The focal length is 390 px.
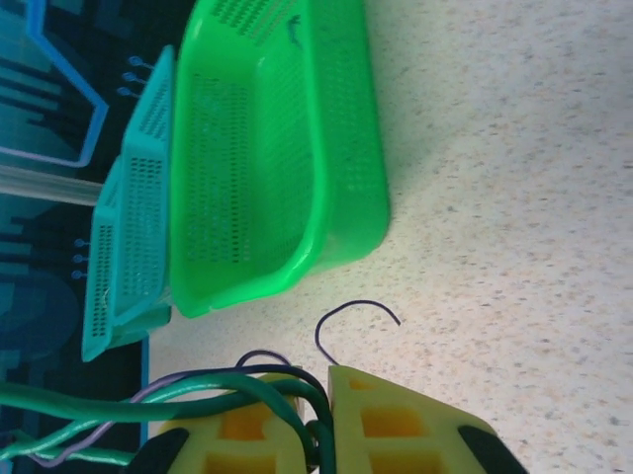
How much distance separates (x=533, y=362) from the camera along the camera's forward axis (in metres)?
0.209

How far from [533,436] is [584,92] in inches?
7.34

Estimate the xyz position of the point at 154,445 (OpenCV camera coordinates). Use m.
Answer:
(-0.025, 0.031, 0.059)

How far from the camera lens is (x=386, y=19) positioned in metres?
0.334

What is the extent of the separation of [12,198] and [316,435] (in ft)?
3.228

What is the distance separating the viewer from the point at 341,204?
244mm

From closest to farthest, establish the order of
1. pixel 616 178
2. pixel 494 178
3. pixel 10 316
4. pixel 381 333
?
1. pixel 616 178
2. pixel 494 178
3. pixel 381 333
4. pixel 10 316

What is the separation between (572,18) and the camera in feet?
0.702

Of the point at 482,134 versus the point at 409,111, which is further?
the point at 409,111

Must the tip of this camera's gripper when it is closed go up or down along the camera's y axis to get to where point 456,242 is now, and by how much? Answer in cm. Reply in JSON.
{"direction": "up", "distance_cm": 3.4}

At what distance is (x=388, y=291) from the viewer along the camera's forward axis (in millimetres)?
297

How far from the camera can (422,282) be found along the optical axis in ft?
0.896

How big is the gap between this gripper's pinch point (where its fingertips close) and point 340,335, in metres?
0.246

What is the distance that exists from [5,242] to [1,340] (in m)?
0.195

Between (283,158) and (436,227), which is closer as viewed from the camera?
(436,227)

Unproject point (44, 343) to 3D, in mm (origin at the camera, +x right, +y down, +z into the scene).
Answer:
(-535, 200, 748)

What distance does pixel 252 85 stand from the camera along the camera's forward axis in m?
0.502

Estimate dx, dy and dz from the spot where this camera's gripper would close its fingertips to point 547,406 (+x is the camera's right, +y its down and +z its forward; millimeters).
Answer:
(119, 52, 108)

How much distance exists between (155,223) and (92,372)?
0.367m

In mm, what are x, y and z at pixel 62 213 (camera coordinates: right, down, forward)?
(-567, -61, 853)

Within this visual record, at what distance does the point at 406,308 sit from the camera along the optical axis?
11.08 inches

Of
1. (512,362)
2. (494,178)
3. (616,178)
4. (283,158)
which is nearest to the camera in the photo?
(616,178)

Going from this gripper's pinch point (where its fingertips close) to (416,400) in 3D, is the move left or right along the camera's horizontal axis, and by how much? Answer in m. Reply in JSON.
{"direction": "right", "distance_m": 0.017}

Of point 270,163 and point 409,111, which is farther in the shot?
point 270,163

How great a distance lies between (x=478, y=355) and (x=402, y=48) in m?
0.243

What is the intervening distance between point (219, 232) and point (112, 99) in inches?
16.36

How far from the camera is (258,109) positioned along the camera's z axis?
1.614 ft
